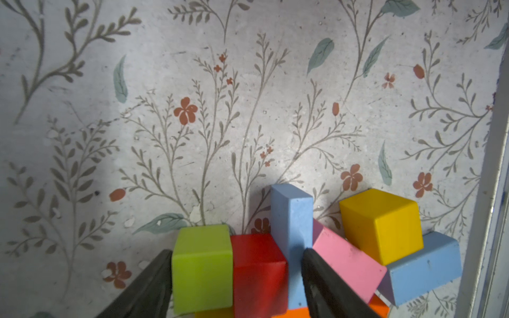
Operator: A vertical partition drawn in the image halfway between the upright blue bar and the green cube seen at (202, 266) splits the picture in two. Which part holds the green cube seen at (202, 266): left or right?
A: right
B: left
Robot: B: left
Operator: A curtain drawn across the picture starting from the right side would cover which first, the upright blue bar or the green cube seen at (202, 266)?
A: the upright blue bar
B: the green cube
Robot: A: the upright blue bar
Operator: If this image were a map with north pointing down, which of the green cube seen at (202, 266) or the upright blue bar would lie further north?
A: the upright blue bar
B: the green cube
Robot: B: the green cube
